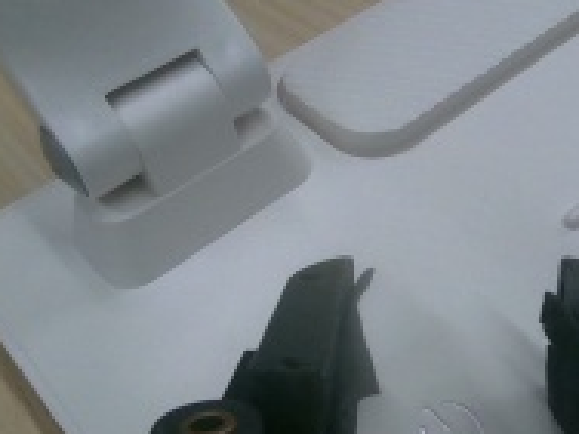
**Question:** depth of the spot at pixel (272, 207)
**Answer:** 13.7cm

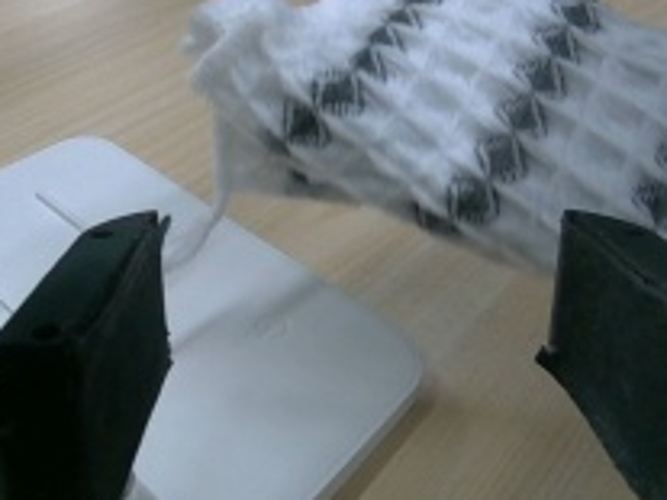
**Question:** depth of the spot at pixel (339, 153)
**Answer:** 14.8cm

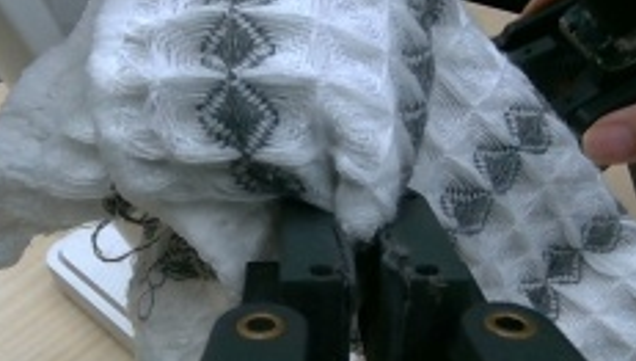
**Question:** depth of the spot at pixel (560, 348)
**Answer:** 6.5cm

